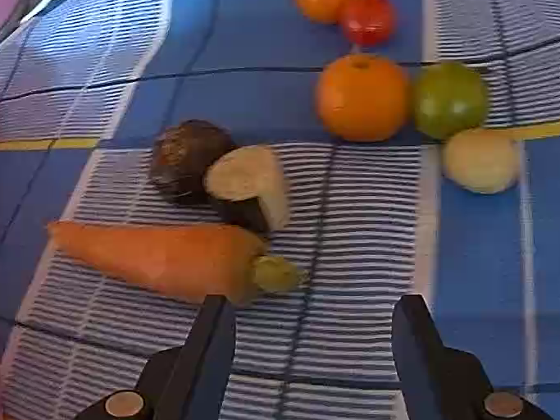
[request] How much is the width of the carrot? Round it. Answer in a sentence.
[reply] The real-world width of the carrot is close to 0.03 metres.
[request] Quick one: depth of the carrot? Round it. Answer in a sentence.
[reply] From the viewpoint of this photo, the carrot is 0.17 metres away.
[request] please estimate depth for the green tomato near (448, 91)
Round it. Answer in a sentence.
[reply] The depth of the green tomato near (448, 91) is 0.19 metres.
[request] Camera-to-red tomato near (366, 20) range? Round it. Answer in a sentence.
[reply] The estimated depth of the red tomato near (366, 20) from the camera is 0.25 metres.
